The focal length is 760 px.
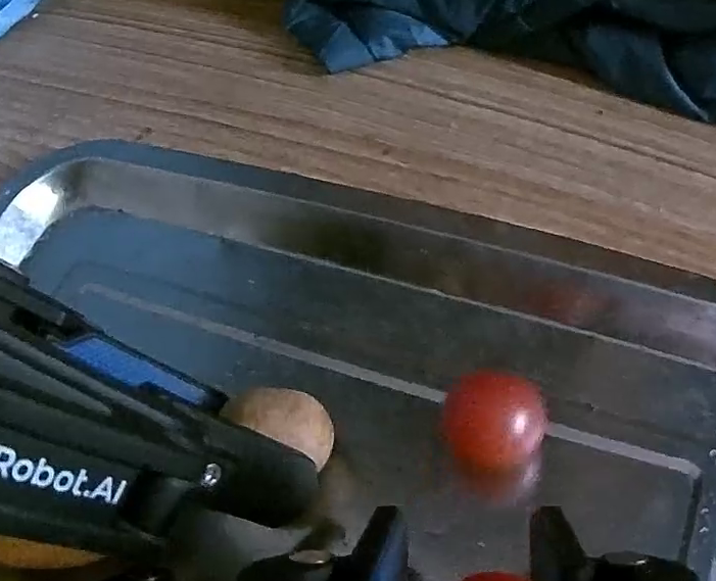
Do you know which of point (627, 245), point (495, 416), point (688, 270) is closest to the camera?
point (495, 416)

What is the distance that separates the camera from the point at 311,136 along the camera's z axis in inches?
11.11

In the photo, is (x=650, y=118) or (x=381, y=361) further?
(x=650, y=118)

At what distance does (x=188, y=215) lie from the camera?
25.6 centimetres

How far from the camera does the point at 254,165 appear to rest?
250 mm

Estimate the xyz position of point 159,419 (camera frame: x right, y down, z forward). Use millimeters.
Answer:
(-29, 18, 108)

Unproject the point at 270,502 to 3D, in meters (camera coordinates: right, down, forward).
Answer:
(-0.020, 0.046, 0.164)

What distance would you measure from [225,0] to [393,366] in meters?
0.232

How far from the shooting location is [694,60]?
0.249 metres

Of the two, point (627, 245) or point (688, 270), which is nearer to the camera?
point (688, 270)

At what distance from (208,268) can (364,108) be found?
0.091m

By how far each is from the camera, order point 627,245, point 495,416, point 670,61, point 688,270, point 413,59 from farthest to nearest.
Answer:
point 413,59
point 670,61
point 627,245
point 688,270
point 495,416

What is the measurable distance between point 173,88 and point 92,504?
0.251 m

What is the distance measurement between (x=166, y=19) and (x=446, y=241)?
21.6 centimetres

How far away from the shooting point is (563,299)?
0.211m

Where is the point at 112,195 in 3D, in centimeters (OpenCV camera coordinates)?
(-9.0, -3.5, 26.8)

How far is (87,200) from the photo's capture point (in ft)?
0.890

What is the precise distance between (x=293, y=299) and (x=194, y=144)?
93mm

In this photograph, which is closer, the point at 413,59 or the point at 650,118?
the point at 650,118

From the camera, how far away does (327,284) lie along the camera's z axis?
0.233 m

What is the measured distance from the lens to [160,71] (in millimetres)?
325

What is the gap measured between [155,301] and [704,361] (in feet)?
0.550

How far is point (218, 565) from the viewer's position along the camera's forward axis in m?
0.185
